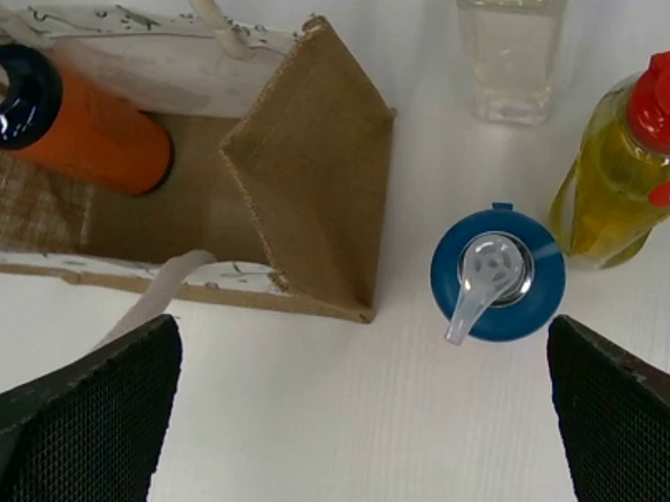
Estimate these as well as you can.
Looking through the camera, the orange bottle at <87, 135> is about 15 inches away.
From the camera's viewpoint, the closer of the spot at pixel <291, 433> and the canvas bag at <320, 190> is the canvas bag at <320, 190>.
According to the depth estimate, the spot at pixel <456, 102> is 17 inches from the camera.
